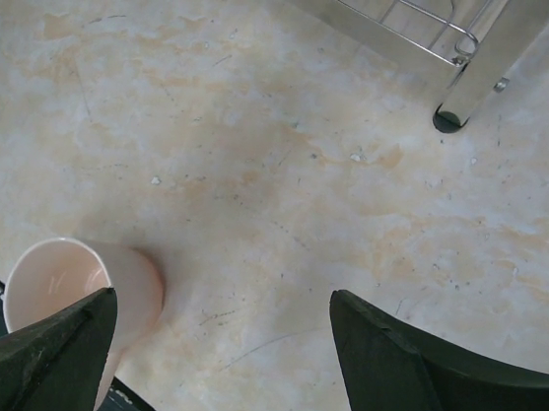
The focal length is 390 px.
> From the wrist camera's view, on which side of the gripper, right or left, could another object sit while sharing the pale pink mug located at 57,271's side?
left
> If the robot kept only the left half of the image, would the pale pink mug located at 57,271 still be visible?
yes
